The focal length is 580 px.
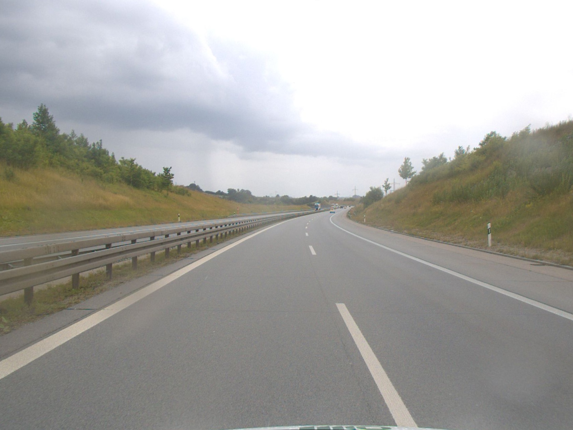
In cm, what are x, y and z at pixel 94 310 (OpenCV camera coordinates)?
(-289, 137, 887)

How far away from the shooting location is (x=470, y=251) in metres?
24.8

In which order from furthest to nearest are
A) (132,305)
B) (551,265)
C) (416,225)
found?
(416,225), (551,265), (132,305)

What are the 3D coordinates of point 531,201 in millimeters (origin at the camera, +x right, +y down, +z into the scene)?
(12952, -652, 29955)

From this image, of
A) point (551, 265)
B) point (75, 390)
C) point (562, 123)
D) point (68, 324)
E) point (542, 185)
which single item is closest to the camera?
point (75, 390)

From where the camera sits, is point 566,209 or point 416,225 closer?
point 566,209

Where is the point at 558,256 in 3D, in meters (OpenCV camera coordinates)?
(8.91, 1.30, 18.54)

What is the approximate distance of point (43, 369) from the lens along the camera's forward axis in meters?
5.67

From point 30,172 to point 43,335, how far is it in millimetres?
56893

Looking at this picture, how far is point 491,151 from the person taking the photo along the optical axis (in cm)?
6819

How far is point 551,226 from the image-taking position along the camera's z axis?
960 inches

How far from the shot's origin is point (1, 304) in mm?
9051

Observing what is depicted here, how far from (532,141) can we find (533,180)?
2604 cm

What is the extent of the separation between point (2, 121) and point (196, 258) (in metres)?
52.8

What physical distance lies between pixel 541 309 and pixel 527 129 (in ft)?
227

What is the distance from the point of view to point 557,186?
98.9ft

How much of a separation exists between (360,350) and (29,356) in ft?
11.6

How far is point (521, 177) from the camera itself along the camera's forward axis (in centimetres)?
3776

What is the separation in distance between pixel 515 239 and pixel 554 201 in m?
4.62

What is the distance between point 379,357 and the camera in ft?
20.1

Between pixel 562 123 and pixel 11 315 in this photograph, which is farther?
pixel 562 123

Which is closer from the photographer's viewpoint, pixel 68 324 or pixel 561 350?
pixel 561 350

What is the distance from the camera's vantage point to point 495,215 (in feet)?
114
